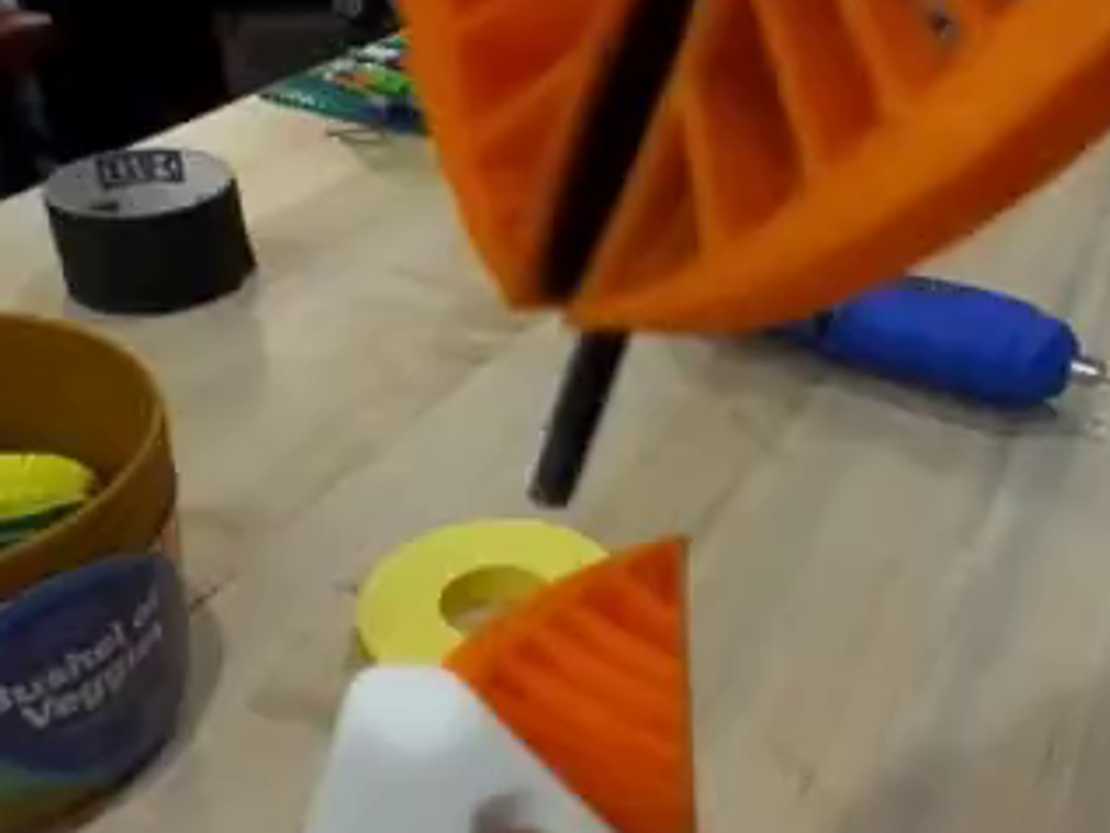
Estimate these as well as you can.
the black tape roll located at (145, 204) grasp width: 82 millimetres
farthest of the black tape roll located at (145, 204) and the yellow disc located at (456, 572): the black tape roll
